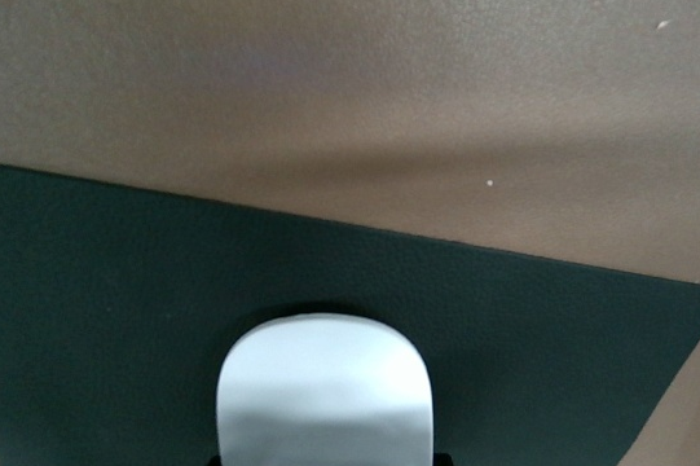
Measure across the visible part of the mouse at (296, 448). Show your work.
Physical size ≈ 5.9 cm
Endpoints: (219, 448), (432, 448)
Size in the image = 432 - 219 = 213 px
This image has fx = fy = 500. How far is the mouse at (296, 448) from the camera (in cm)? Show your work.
Distance from the camera = focal length × physical size / size in the image = 500 × 5.9 / 213 = 13.8 cm
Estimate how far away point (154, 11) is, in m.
0.099
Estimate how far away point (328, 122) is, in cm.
11.3
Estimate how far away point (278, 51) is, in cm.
10.5
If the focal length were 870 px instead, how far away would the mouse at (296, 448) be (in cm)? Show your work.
Distance from the camera = focal length × physical size / size in the image = 870 × 5.9 / 213 = 24.1 cm
